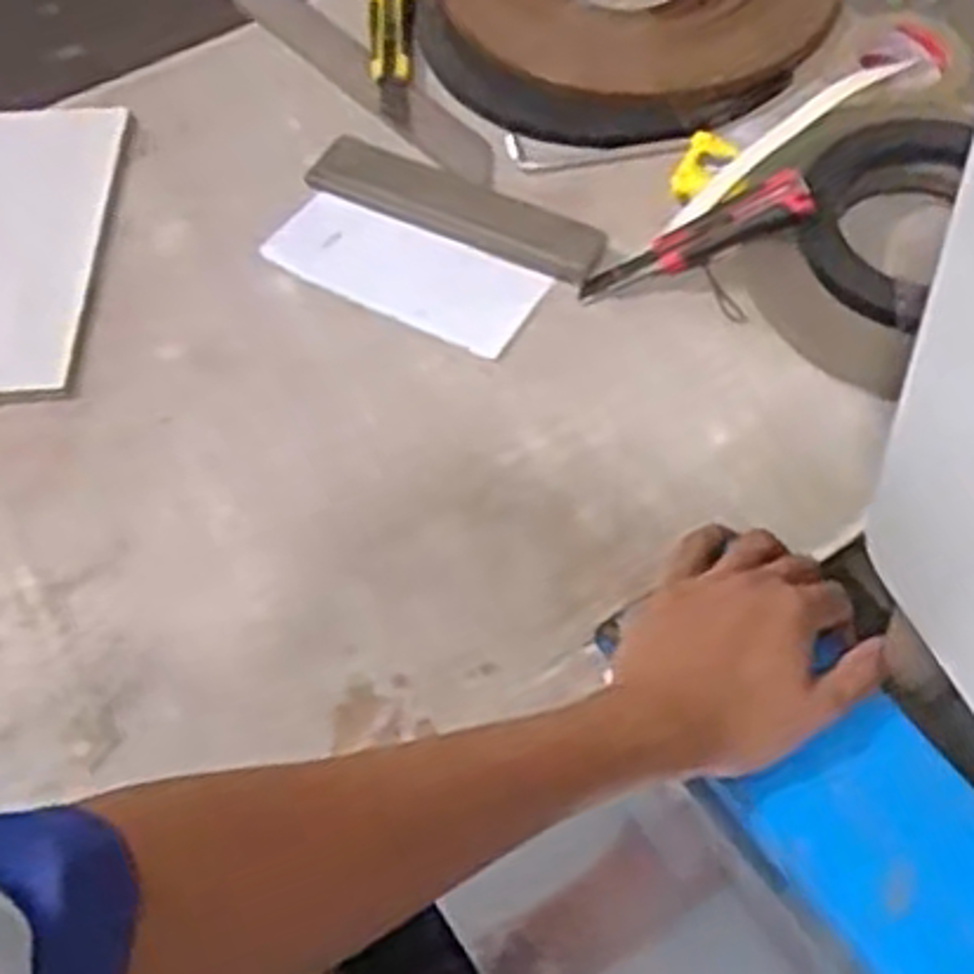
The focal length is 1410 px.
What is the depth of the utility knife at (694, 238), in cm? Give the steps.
Edges: (582, 301), (805, 178)
Actual size across the view ≈ 18.5 cm
Size in pixels = √((805 − 582)² + (301 − 178)²) = 255 px
Depth = focal length × actual size / size in pixels = 1410 × 18.5 / 255 = 102.3 cm
